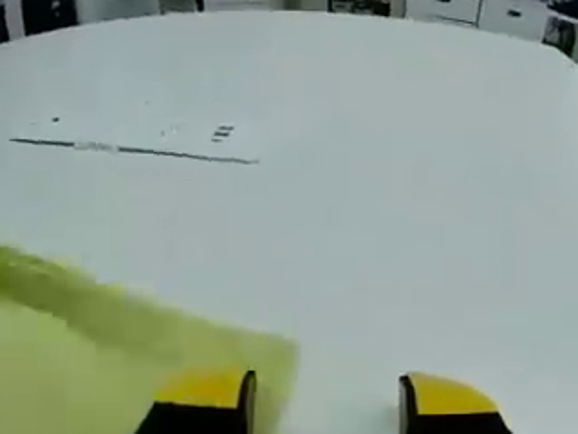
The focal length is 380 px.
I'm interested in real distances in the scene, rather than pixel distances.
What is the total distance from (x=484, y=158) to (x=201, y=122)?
0.231 metres

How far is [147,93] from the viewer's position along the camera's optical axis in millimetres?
377

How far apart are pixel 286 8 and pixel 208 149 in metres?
2.321

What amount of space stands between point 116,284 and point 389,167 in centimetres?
18.4

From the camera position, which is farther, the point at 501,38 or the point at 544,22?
the point at 544,22

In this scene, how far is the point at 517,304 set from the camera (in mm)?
154

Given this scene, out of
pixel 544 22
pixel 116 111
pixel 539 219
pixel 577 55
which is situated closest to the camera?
pixel 539 219

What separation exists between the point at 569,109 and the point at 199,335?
0.448 m

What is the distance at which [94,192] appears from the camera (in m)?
0.237

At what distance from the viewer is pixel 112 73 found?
17.80 inches

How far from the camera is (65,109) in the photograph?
1.183 ft

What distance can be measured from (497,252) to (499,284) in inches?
0.95

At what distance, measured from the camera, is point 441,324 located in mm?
151

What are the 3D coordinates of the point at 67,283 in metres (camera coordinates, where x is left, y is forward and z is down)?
(0.114, 0.171, 0.035)

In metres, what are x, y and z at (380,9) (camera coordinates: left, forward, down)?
(-1.080, 4.043, -2.518)

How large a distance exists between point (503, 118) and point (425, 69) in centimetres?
14.4

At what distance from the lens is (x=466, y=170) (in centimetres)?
24.3

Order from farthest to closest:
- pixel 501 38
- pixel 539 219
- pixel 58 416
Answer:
pixel 501 38 > pixel 539 219 > pixel 58 416

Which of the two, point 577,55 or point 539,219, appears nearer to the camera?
point 539,219

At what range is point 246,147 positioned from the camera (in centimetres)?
27.4

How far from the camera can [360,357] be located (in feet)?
0.469

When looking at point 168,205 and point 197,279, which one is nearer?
point 197,279

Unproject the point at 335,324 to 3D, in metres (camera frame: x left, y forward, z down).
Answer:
(-0.019, 0.155, 0.046)
